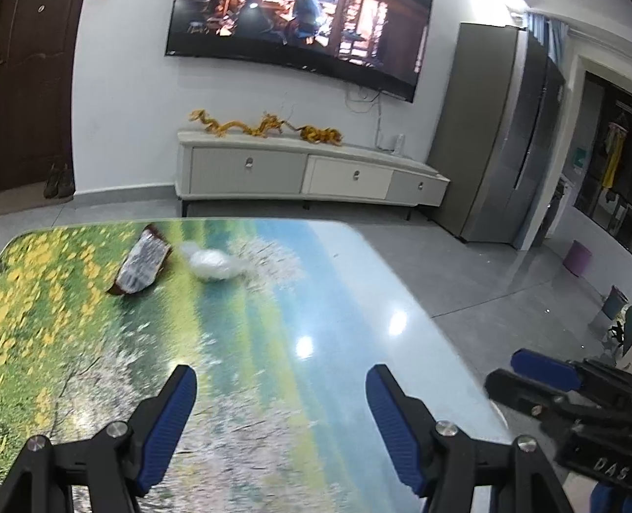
How far apart are the spot at pixel (226, 433) and the spot at pixel (412, 281) in real space, point to point?
A) 67.0 centimetres B) 130.2 centimetres C) 34.5 centimetres
B
Let me know the depth of the spot at pixel (403, 470).
A) 10.6 centimetres B) 6.8 centimetres C) 4.4 centimetres
B
What's the camera-distance offset of the spot at pixel (412, 281) beyond the spot at pixel (226, 433)?
A) 119.4 centimetres B) 221.2 centimetres
A
Work out how far the spot at pixel (398, 417) is from the camera's viewpoint.
A) 12.9 centimetres B) 8.1 centimetres
B
does the spot at pixel (504, 241) exceed 520 centimetres in distance from the camera
A) Yes B) No
B
how far away is the spot at pixel (80, 115) from the camera in this shot
A) 75.4 centimetres B) 106.7 centimetres
B
What's the distance to the spot at pixel (181, 409) from the camera position?
A) 4.4 centimetres B) 2.3 centimetres C) 1.2 centimetres D) 8.5 centimetres
D
